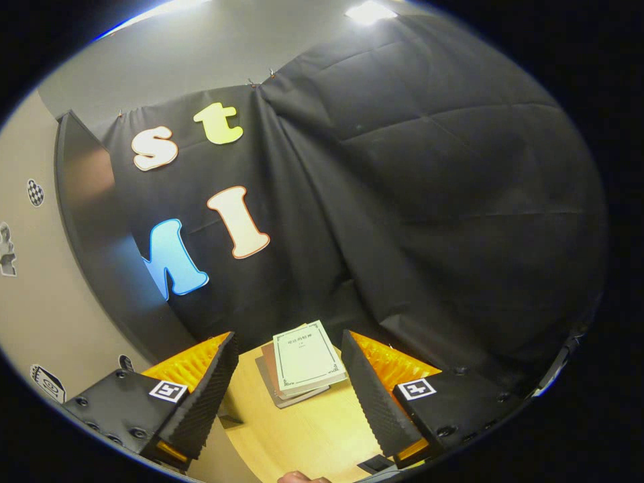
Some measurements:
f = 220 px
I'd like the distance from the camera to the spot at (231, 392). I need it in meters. Roughly 0.474 m.
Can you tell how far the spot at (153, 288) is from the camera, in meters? Roughly 0.410 m from the viewpoint.
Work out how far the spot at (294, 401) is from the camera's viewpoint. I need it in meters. Looks like 0.411 m.
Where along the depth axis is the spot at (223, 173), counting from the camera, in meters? I'd say 0.752 m.
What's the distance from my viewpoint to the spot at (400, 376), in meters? The depth is 0.083 m.
